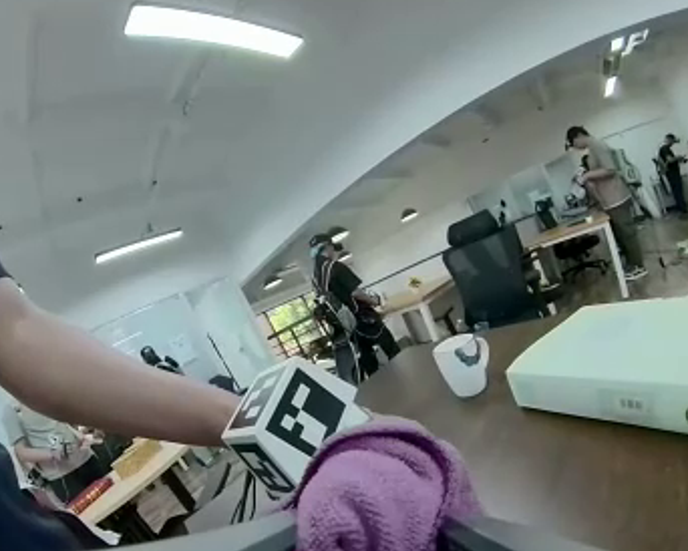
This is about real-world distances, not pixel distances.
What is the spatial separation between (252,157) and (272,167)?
474 millimetres

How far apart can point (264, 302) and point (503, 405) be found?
5726mm

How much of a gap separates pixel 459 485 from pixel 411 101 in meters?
3.46

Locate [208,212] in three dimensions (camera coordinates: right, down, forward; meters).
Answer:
(-2.469, -1.218, 5.598)

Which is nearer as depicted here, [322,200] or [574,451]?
[574,451]

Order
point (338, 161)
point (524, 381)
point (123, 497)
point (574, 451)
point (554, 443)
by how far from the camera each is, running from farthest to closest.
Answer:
point (338, 161), point (123, 497), point (524, 381), point (554, 443), point (574, 451)

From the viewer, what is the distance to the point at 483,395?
1.443 ft

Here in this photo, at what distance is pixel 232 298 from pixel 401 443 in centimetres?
618.9

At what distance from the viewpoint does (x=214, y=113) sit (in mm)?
3623

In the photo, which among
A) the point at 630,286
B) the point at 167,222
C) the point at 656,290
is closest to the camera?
the point at 656,290

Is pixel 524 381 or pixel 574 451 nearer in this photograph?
pixel 574 451

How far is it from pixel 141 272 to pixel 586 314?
6.03 meters

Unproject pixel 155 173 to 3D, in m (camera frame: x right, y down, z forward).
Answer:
(-2.595, -1.503, 4.070)

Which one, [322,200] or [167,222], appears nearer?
[322,200]

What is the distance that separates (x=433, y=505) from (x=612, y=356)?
1.065ft

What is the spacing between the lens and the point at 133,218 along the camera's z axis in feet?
15.06

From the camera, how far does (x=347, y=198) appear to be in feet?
13.48

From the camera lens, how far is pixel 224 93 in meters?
3.39

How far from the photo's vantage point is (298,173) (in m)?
4.17

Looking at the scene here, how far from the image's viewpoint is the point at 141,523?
1.12 meters

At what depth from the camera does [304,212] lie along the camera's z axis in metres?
4.32

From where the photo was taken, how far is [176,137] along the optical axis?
3.68 meters

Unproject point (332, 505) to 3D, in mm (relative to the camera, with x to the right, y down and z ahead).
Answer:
(-5, 63, 69)
